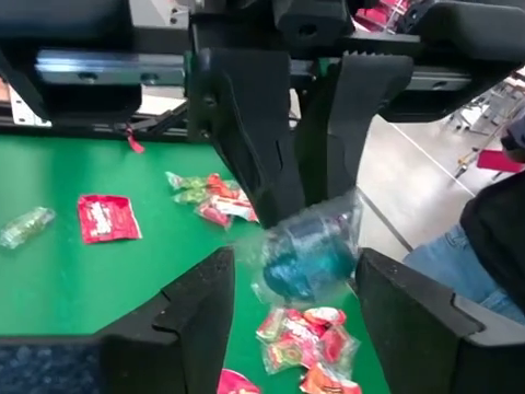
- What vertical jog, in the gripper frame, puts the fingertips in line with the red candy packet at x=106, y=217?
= down by 5.3in
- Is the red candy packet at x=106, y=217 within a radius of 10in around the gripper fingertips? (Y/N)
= N
